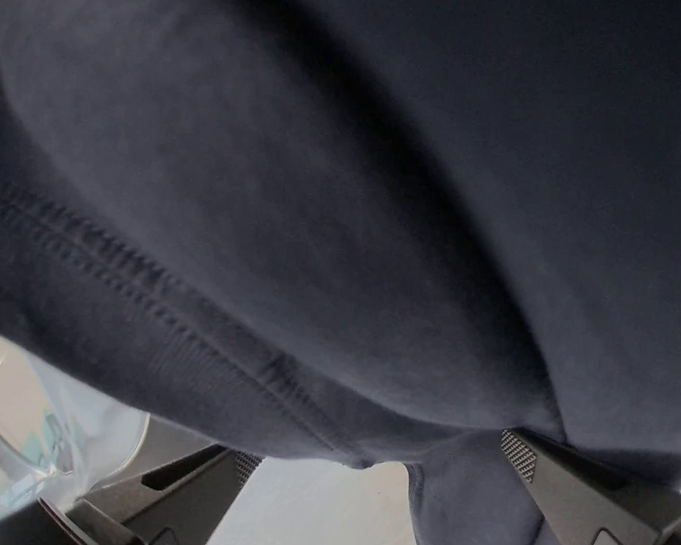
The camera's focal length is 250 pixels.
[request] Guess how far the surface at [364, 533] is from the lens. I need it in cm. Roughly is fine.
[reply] Roughly 25 centimetres from the viewpoint.
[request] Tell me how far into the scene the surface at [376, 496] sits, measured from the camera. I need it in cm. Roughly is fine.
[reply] Depth: 30 centimetres.
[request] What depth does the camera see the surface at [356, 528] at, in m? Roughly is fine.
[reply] Around 0.26 metres.
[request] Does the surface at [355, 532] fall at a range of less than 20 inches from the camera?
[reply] yep
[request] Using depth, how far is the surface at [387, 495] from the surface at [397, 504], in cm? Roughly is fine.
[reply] It comes to 2 centimetres.
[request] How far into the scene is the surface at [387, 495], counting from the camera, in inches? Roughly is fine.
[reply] It's roughly 11 inches from the lens.
